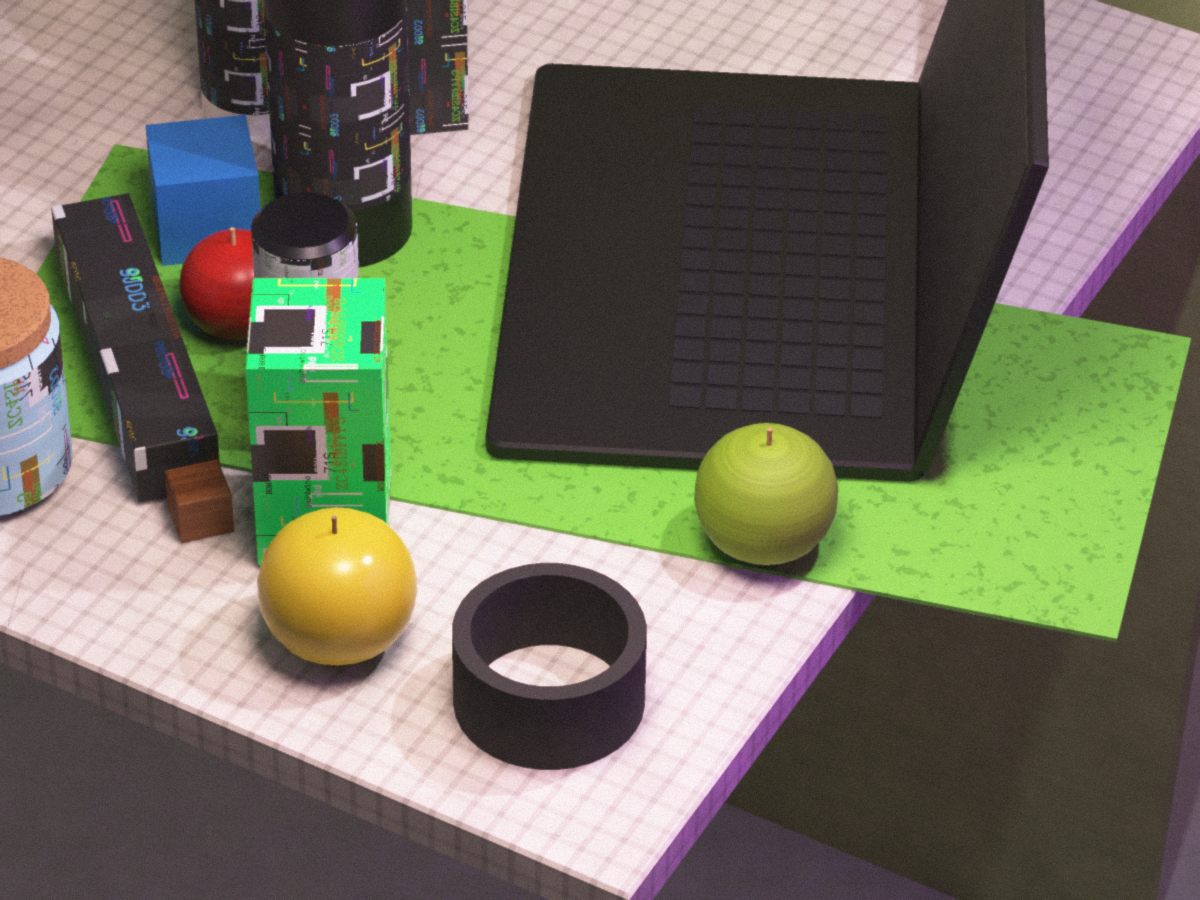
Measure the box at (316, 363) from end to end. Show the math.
Physical size ≈ 11.4 cm
Edges: (314, 279), (321, 508)
Apparent size = √((321 − 314)² + (508 − 279)²) = 229 px
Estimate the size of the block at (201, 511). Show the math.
Physical size ≈ 3.8 cm
Edges: (192, 465), (207, 537)
Apparent size = √((207 − 192)² + (537 − 465)²) = 74 px
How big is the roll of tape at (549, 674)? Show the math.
Physical size ≈ 10.4 cm
Edges: (549, 563), (549, 769)
Apparent size = 769 − 563 = 206 px
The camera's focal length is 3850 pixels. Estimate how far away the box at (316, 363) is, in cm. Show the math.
Distance = focal length × physical size ÷ apparent size = 3850 × 11.4 ÷ 229 = 191.7 cm
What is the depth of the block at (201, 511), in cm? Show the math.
Distance = focal length × physical size ÷ apparent size = 3850 × 3.8 ÷ 74 = 197.7 cm
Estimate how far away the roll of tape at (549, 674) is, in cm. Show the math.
Distance = focal length × physical size ÷ apparent size = 3850 × 10.4 ÷ 206 = 194.4 cm
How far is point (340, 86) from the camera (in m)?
2.032
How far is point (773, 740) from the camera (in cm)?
292.0
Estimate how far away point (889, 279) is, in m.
2.095
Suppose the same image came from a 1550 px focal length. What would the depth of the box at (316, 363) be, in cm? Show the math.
Distance = focal length × physical size ÷ apparent size = 1550 × 11.4 ÷ 229 = 77.2 cm
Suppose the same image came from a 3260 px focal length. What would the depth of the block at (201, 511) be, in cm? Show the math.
Distance = focal length × physical size ÷ apparent size = 3260 × 3.8 ÷ 74 = 167.4 cm
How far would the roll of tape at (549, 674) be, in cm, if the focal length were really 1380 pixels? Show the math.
Distance = focal length × physical size ÷ apparent size = 1380 × 10.4 ÷ 206 = 69.7 cm
